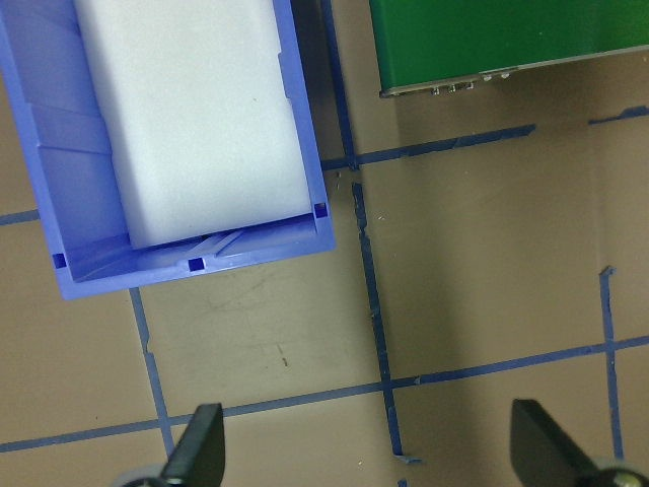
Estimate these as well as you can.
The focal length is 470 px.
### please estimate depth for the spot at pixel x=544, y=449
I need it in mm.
118

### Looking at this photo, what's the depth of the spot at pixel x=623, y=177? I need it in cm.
46.4

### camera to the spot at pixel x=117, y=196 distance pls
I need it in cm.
42.4

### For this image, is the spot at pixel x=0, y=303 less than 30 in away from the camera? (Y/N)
Y

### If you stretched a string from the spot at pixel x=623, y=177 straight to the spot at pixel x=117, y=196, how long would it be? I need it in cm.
48.5

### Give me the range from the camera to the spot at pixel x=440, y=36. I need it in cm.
37.6

